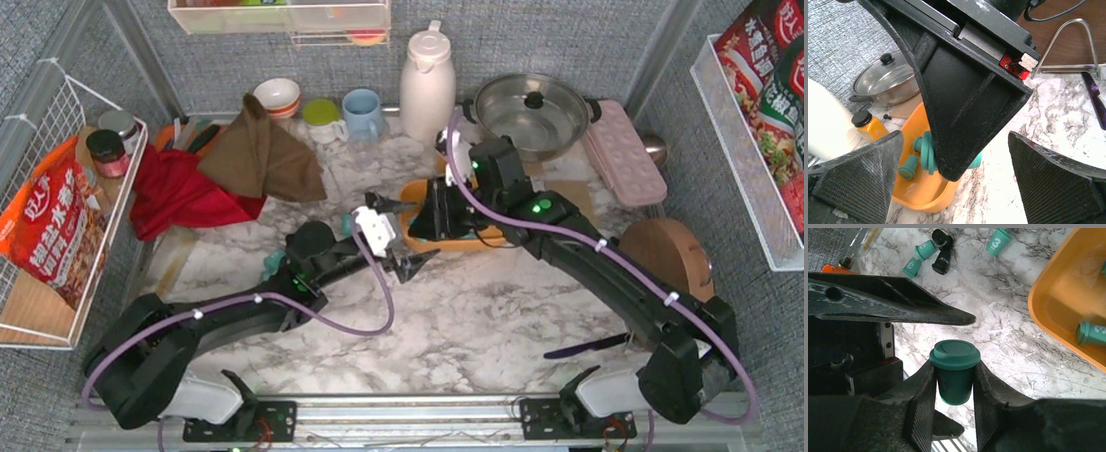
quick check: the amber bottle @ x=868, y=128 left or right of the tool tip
From what I can see, left.
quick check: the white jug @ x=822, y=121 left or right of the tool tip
From what I can see, left.
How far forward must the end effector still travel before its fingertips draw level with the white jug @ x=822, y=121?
It's 16.7 cm.
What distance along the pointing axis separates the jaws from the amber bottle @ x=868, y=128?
15.1 cm or so.
